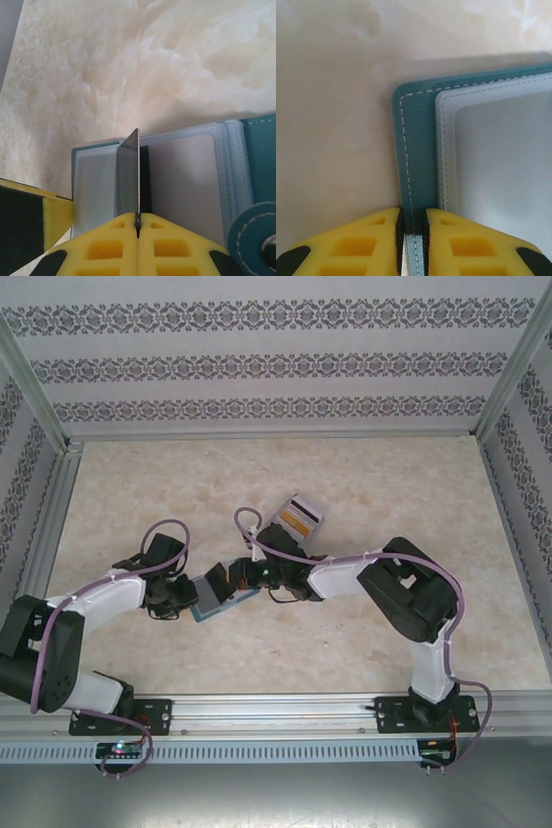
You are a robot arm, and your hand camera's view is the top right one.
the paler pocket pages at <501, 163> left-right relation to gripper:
right
